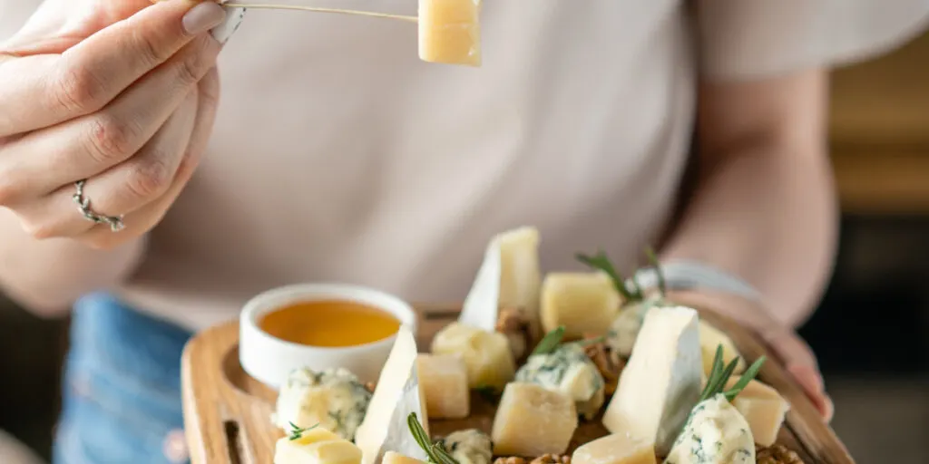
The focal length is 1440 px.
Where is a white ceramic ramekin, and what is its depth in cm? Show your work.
Pixel: (298, 355)
Opposite edges: (239, 344), (415, 322)
Apparent size = √((415 - 239)² + (344 - 322)²) = 177 px
Physical size ≈ 6.4 cm
Distance = focal length × physical size / apparent size = 1440 × 6.4 / 177 = 52.1 cm
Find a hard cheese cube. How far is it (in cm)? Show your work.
Pixel: (477, 353)
Opposite edges: (440, 331), (513, 375)
Apparent size = √((513 - 440)² + (375 - 331)²) = 85 px
Physical size ≈ 3.1 cm
Distance = focal length × physical size / apparent size = 1440 × 3.1 / 85 = 52.5 cm
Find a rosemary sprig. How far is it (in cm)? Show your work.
Pixel: (725, 375)
Opposite edges: (698, 401), (764, 358)
Apparent size = √((764 - 698)² + (401 - 358)²) = 79 px
Physical size ≈ 2.6 cm
Distance = focal length × physical size / apparent size = 1440 × 2.6 / 79 = 47.4 cm
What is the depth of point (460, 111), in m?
0.631
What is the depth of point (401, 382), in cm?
44.5
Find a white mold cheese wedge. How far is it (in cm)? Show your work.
Pixel: (659, 379)
Opposite edges: (640, 438), (681, 306)
Apparent size = √((681 - 640)² + (438 - 306)²) = 138 px
Physical size ≈ 4.6 cm
Distance = focal length × physical size / apparent size = 1440 × 4.6 / 138 = 48.0 cm
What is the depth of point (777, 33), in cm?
66.9
